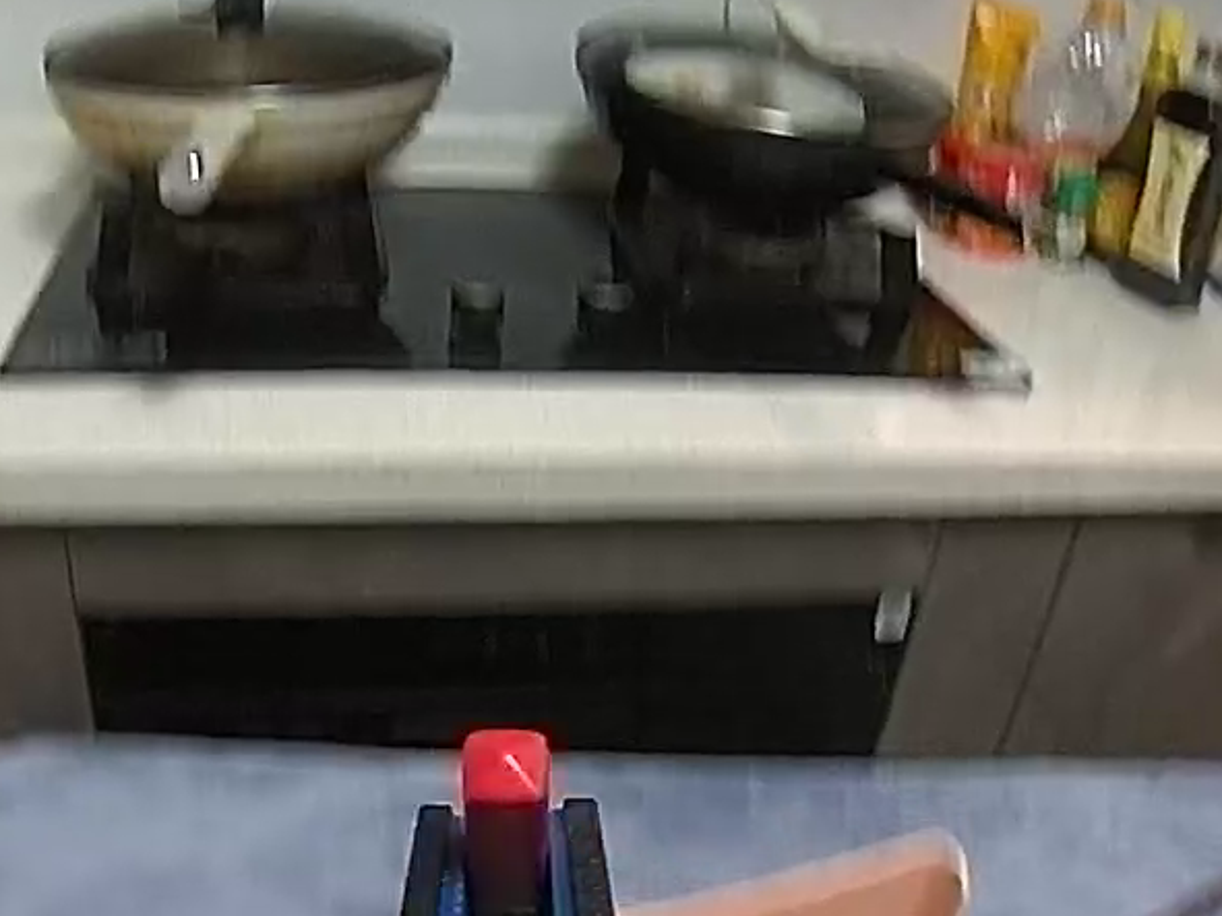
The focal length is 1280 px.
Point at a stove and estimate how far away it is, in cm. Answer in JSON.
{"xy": [164, 309], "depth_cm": 91.0}
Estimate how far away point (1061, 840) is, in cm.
57.1
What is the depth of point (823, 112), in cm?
105.5
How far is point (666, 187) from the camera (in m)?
1.07
